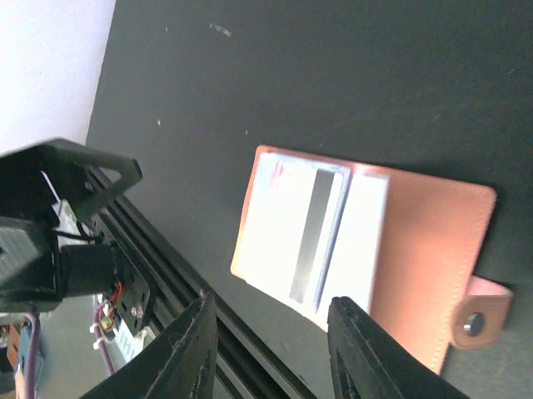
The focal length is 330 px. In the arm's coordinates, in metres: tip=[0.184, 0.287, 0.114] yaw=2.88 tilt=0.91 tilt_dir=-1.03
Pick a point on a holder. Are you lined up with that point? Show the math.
Holder: at (425, 241)
Where the gripper would land if it went straight down: (406, 281)
Offset right in the image ≈ 0.011 m
Offset up in the image ≈ 0.021 m
Image right, in the arm's axes = (cos(yaw), sin(yaw)) = (cos(2.88), sin(2.88)) = (-0.966, 0.259)
Image up, in the arm's axes = (-sin(yaw), cos(yaw)) = (-0.259, -0.966)
Move = offset right · image right + offset up · image up = 0.011 · (-0.966, 0.259) + 0.021 · (-0.259, -0.966) = (-0.016, -0.017) m
New position = tip + move = (0.184, 0.287) + (-0.016, -0.017) = (0.168, 0.270) m
Distance to move = √((-0.016)² + (-0.017)²) = 0.023 m
Lined up (within 0.02 m)? 0.023 ≥ 0.02, so no
